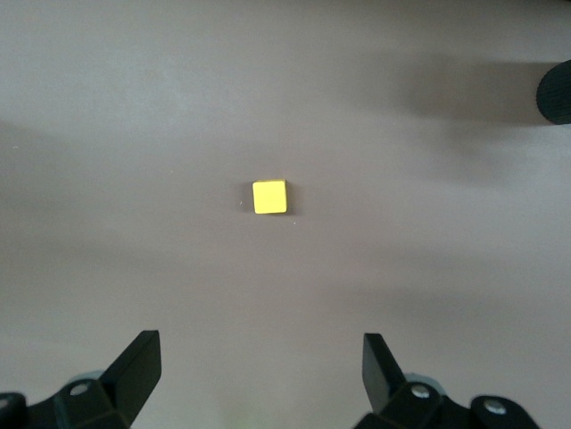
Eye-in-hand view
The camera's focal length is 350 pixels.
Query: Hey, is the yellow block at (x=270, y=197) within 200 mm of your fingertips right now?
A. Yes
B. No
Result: B
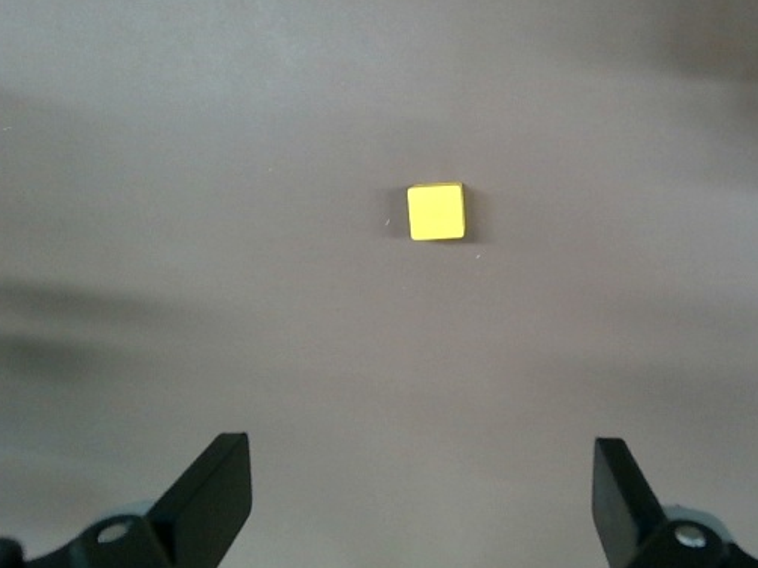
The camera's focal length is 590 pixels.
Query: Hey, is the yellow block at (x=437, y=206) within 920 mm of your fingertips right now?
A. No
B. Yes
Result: B
